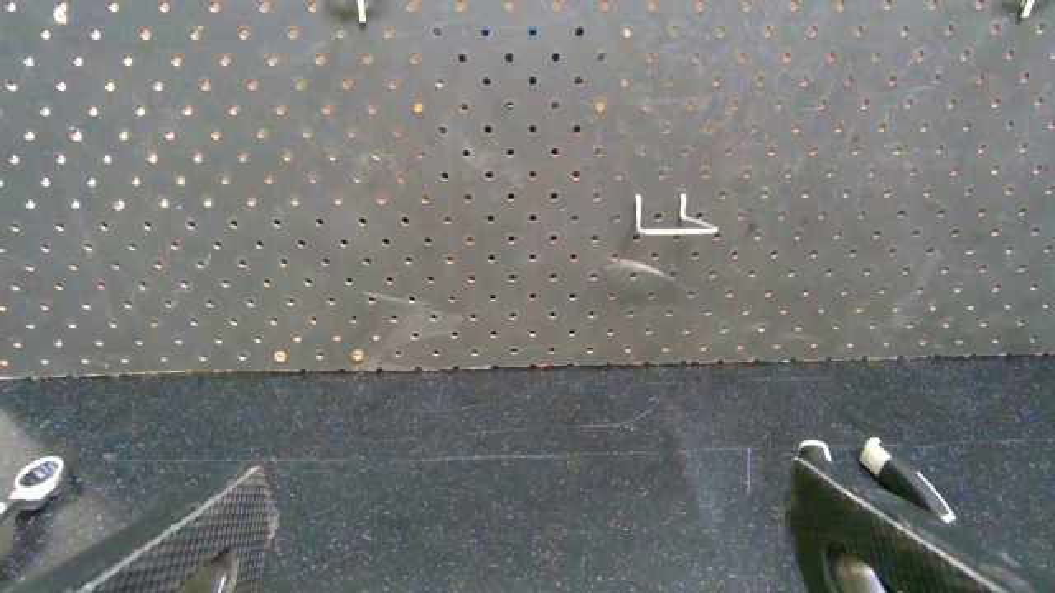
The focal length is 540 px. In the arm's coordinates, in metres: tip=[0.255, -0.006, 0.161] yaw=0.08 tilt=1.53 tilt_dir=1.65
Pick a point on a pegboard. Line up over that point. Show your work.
Pegboard: at (317, 191)
Where the gripper would land: below the picture
Offset right in the picture ≈ -0.136 m
Offset up in the picture ≈ 0.237 m
Picture right, in the arm's axes = (cos(yaw), sin(yaw)) = (cos(0.08), sin(0.08)) = (0.997, 0.080)
Picture up, in the arm's axes = (-sin(yaw), cos(yaw)) = (-0.080, 0.997)
Move = offset right · picture right + offset up · picture up = -0.136 · (0.997, 0.080) + 0.237 · (-0.080, 0.997) = (-0.155, 0.225) m
Target = tip + move = (0.255, -0.006) + (-0.155, 0.225) = (0.100, 0.219) m
Distance to move = √((-0.155)² + 0.225²) = 0.273 m
Lined up to begin with (within 0.02 m)? 0.273 ≥ 0.02, so no
